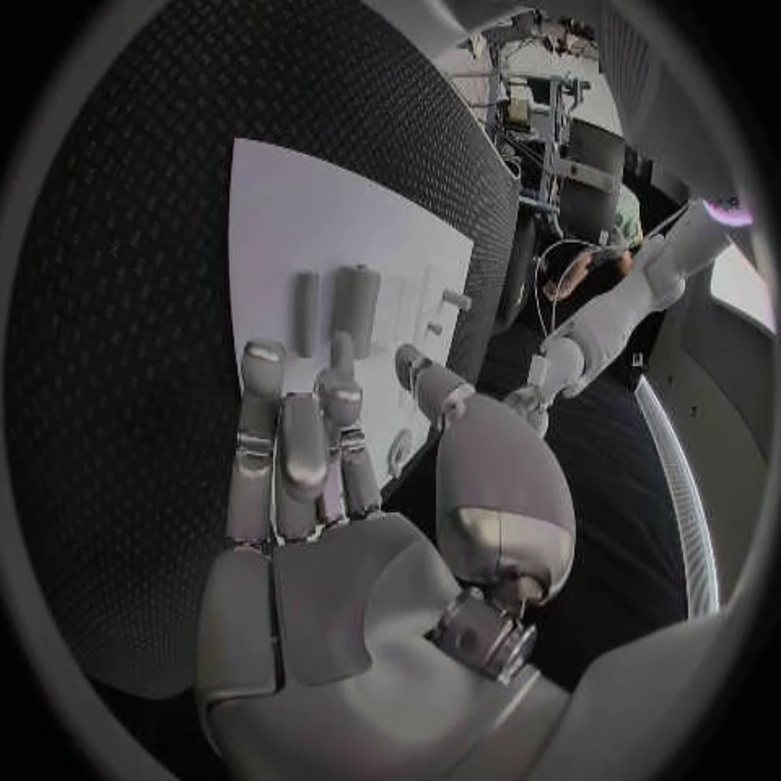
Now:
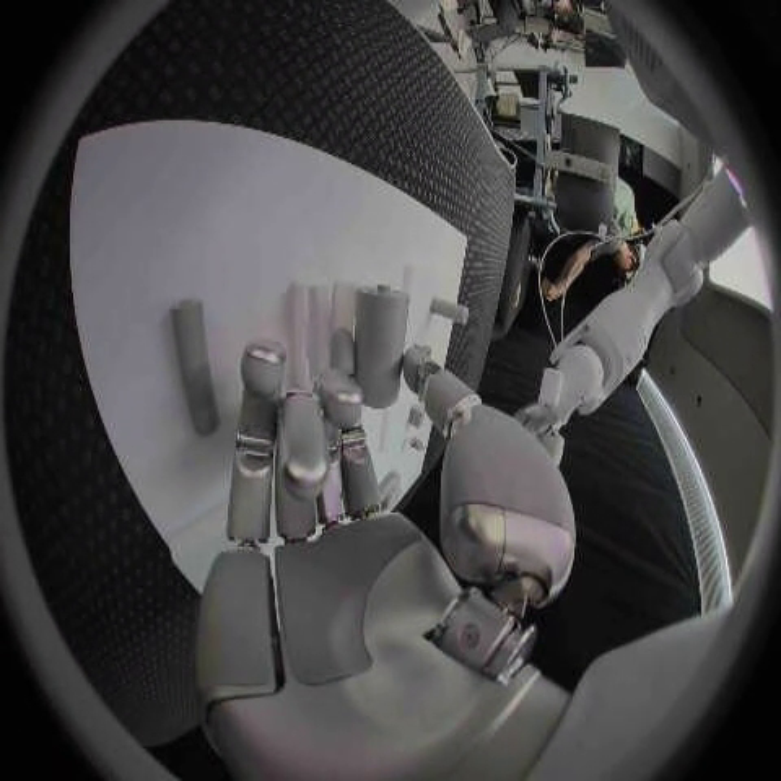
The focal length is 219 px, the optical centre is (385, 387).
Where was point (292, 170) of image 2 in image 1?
[361, 196]
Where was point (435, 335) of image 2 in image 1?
[443, 319]
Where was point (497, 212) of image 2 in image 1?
[500, 218]
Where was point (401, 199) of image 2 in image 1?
[424, 215]
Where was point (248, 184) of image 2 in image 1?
[337, 203]
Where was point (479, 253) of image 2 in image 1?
[482, 253]
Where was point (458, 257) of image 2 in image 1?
[463, 259]
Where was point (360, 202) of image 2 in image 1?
[399, 219]
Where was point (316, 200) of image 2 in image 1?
[374, 217]
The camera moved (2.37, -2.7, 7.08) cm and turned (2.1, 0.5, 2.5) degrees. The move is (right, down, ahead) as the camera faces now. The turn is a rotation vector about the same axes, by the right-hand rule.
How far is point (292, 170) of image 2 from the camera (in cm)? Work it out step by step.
Same point in image 1: (361, 196)
Lens distortion: too large to triangulate
Depth by eye ≈ 8.9 cm
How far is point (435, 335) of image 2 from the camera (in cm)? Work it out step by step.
Same point in image 1: (443, 319)
Lens distortion: too large to triangulate
Depth by eye ≈ 28.8 cm
